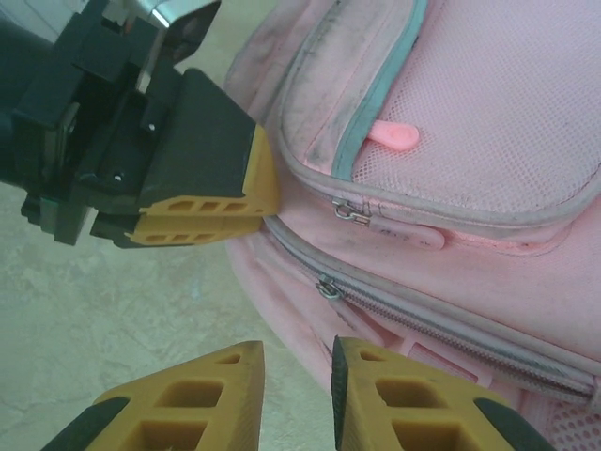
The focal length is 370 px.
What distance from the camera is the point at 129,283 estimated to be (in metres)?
0.291

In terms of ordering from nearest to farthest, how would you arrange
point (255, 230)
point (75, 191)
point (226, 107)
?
point (75, 191), point (226, 107), point (255, 230)

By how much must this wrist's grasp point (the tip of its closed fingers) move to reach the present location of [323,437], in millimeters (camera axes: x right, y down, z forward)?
(13, 79, 100)

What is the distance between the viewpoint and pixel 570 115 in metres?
0.147

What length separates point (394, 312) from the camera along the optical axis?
0.502 ft

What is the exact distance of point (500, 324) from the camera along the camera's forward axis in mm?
136

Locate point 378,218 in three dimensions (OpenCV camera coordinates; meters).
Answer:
(0.035, -0.002, 0.159)

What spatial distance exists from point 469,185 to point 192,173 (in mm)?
107

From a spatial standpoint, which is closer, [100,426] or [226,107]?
[100,426]

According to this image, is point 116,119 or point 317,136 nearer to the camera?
point 116,119

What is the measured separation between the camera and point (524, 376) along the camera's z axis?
0.433 feet

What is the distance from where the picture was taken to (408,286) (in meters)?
0.152

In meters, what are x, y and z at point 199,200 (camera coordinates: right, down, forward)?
(-0.037, -0.009, 0.139)

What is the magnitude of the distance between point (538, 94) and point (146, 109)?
0.159 metres

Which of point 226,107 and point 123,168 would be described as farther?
point 226,107

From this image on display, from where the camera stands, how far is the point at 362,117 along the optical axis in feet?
0.565

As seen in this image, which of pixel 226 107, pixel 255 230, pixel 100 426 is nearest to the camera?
pixel 100 426

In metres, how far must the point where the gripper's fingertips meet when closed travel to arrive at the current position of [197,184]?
0.073

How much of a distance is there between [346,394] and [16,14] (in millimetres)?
539

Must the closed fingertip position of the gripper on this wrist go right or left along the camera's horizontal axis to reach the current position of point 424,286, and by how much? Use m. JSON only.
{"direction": "right", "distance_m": 0.051}

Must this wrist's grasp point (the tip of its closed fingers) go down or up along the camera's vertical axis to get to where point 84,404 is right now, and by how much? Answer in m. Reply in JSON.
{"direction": "down", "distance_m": 0.091}

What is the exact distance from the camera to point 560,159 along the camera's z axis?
5.51 inches

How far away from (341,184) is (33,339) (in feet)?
0.958

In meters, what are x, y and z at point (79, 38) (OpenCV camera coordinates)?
(-0.065, -0.055, 0.109)

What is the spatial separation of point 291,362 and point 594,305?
15.0 cm

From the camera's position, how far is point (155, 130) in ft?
0.438

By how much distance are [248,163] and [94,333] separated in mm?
214
